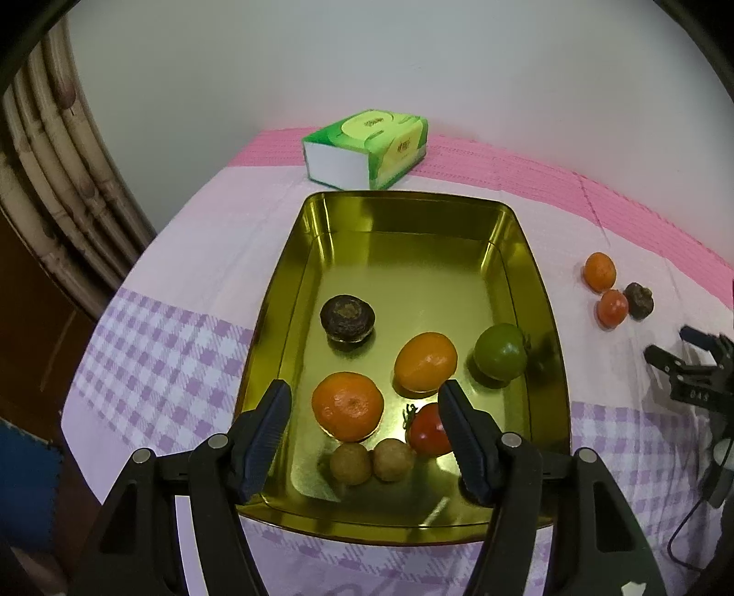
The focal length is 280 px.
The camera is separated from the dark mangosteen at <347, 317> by 18.4 cm.
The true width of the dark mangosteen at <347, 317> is 3.7 cm.
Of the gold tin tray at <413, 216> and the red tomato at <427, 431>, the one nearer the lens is the red tomato.
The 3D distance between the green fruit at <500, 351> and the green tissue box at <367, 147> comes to 21.9 cm.
